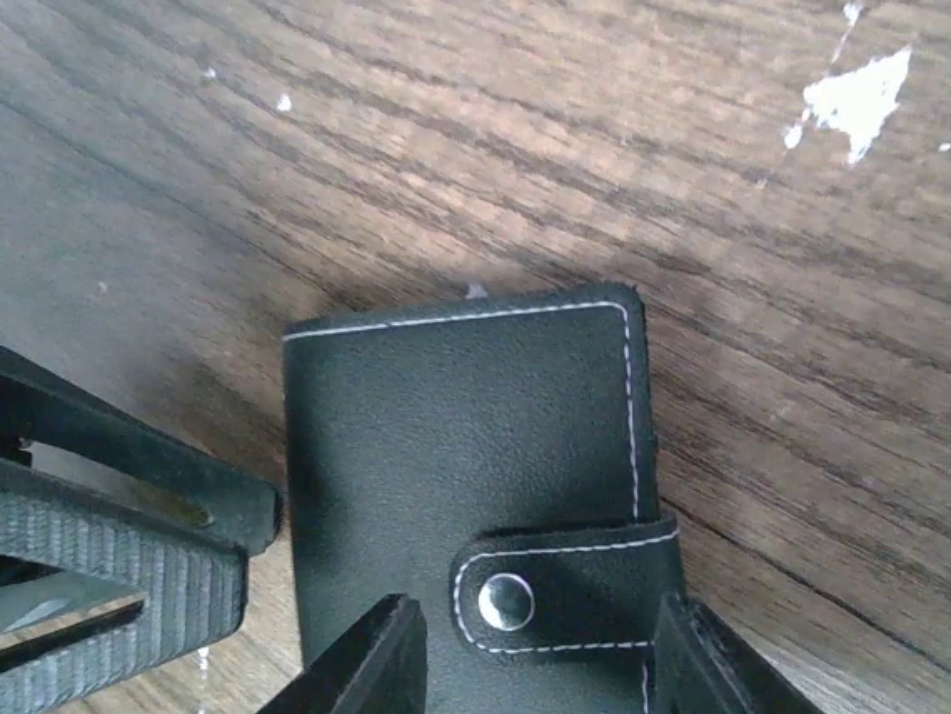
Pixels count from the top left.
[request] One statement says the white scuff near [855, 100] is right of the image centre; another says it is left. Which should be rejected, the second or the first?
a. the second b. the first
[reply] a
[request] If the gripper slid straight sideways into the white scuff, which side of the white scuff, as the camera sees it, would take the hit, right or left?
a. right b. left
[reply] b
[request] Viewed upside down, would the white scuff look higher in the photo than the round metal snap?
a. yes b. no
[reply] b
